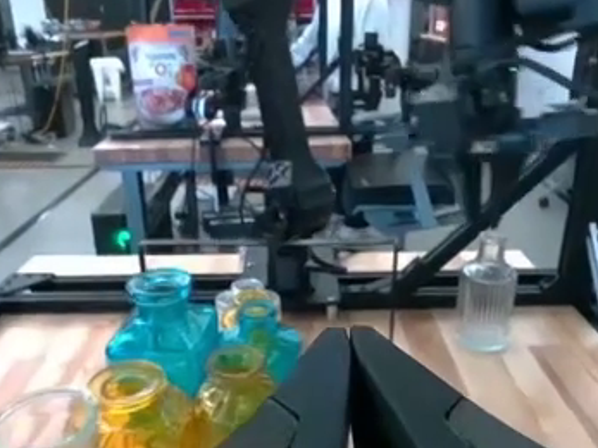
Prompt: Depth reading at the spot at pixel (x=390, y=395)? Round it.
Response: Around 7 centimeters.

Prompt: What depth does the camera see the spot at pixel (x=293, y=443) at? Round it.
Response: Around 6 centimeters.

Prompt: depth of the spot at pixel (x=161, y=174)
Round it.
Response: Around 211 centimeters.

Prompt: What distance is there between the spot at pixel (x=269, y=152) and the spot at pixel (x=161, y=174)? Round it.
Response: Around 153 centimeters.

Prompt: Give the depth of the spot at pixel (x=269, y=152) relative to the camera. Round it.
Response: Around 67 centimeters.

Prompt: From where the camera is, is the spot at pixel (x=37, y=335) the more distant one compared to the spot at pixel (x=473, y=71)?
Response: Yes.

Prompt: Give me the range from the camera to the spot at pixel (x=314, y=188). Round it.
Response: Around 66 centimeters.

